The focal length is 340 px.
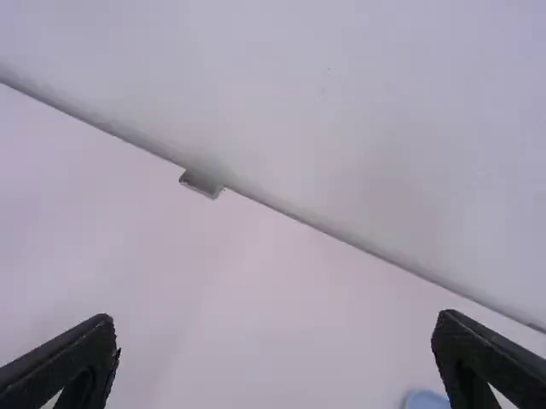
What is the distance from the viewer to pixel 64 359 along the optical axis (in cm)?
7.3

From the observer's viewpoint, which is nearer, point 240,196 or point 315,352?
point 315,352

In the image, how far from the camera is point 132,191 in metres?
0.474

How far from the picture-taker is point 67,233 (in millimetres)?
414

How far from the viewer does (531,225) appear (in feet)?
1.321

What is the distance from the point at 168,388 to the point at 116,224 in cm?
21.4

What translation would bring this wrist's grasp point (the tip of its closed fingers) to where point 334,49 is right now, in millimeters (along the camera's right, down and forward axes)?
(62, -200, 251)

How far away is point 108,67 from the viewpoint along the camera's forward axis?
469 millimetres

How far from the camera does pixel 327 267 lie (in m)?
0.479

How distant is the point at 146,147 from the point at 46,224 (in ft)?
0.632

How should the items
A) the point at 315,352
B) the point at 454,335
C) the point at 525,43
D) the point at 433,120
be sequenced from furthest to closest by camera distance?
the point at 315,352 > the point at 433,120 > the point at 525,43 > the point at 454,335

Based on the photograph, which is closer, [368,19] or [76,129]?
[368,19]

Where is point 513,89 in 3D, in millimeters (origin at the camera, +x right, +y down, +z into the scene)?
(225, -113, 312)

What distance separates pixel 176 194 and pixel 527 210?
45.5 cm

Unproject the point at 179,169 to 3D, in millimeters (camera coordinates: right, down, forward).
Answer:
(-147, -61, 520)

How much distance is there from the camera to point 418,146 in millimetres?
386

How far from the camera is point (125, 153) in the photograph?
0.511 m

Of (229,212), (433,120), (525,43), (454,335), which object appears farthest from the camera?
(229,212)

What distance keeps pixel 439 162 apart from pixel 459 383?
0.353m

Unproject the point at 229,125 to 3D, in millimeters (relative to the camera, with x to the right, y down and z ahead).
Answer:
(-61, -115, 464)

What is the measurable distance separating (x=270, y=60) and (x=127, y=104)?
0.825 ft

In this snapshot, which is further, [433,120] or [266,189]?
[266,189]

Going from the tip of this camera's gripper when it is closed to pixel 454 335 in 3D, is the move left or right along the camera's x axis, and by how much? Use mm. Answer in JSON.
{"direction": "right", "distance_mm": 45}

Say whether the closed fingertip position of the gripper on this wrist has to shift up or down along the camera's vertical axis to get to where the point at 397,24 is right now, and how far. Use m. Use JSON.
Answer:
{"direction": "up", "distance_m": 0.207}

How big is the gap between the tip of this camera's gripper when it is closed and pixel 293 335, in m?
0.338

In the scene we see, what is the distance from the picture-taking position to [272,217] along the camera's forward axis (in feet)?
1.670

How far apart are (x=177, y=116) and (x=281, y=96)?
0.170 m
